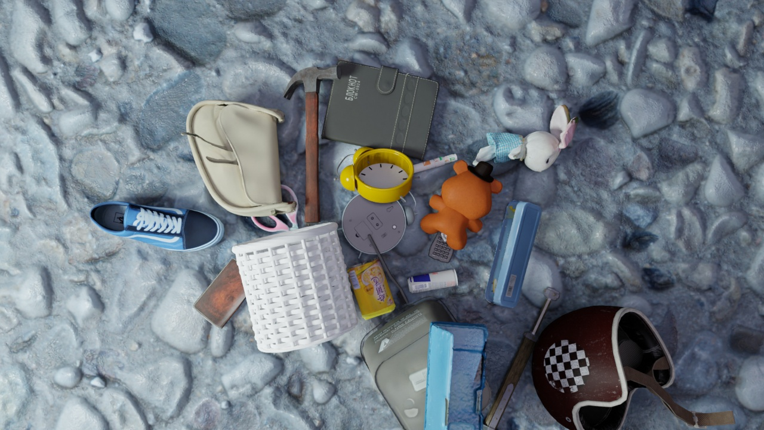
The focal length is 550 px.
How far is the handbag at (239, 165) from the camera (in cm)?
102.0
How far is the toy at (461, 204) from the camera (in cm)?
103.2
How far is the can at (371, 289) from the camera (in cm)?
104.3
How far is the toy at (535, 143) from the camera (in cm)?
105.1
